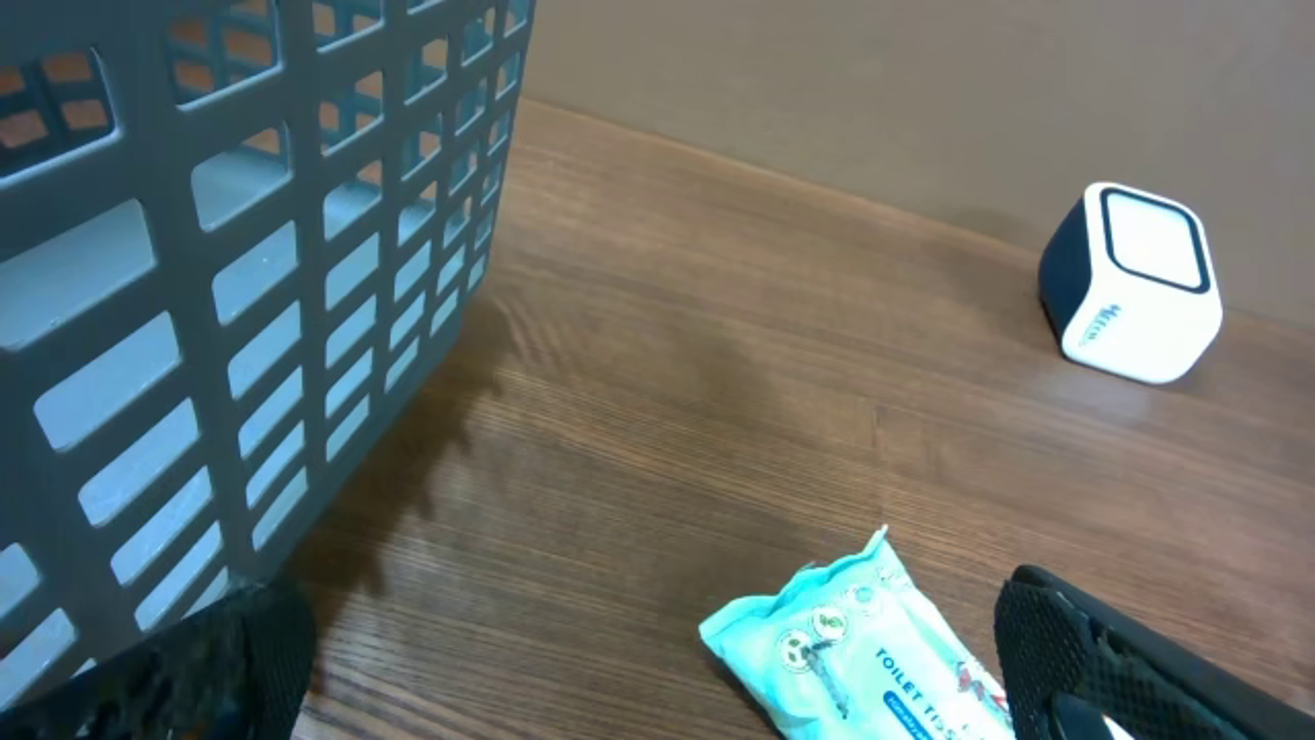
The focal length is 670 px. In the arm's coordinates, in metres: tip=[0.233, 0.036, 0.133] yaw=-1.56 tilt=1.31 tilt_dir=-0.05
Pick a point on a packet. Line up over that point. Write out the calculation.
Packet: at (843, 650)
Spot straight below the gripper: below the picture
Error right in the picture ≈ 0.091 m
Error up in the picture ≈ 0.057 m
Picture right, in the arm's axes = (cos(yaw), sin(yaw)) = (cos(-1.56), sin(-1.56)) = (0.011, -1.000)
Picture up, in the arm's axes = (-sin(yaw), cos(yaw)) = (1.000, 0.011)
Move = error right * picture right + error up * picture up = 0.091 * (0.011, -1.000) + 0.057 * (1.000, 0.011) = (0.058, -0.090) m
Target = tip + move = (0.233, 0.036) + (0.058, -0.090) = (0.291, -0.054) m
Length of the move = sqrt(0.058^2 + (-0.090)^2) = 0.107 m
Lined up already (within 0.02 m)? 0.107 >= 0.02, so no
